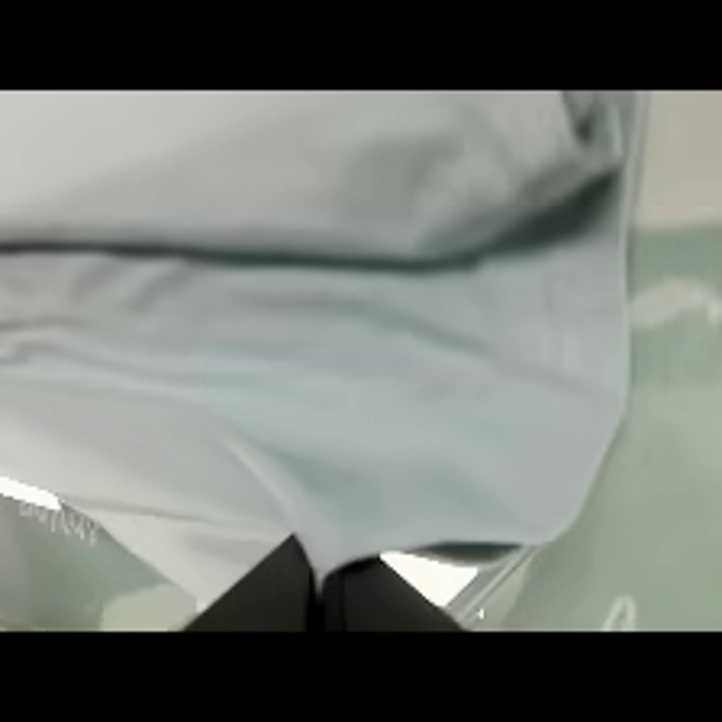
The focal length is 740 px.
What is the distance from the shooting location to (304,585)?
159 mm

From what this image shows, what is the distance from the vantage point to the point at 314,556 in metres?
0.179

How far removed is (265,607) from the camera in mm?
140
